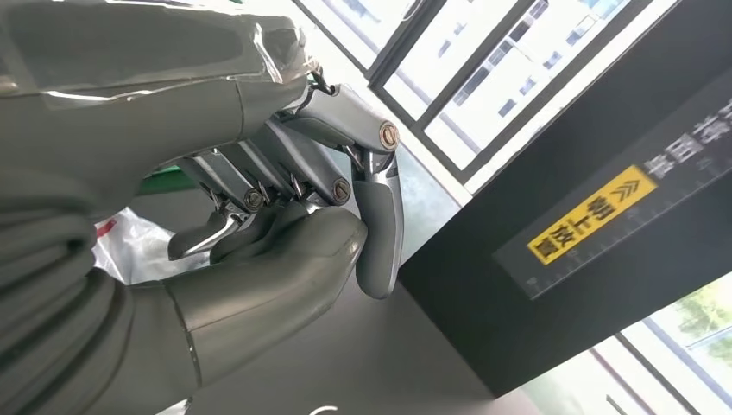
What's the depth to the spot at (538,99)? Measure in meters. It's 1.910 meters away.
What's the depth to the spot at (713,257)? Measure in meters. It's 0.225 meters away.
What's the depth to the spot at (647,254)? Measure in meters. It's 0.242 meters away.
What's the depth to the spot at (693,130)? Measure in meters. It's 0.221 meters away.
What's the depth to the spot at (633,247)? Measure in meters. It's 0.246 meters away.
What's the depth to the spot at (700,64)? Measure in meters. It's 0.216 meters away.
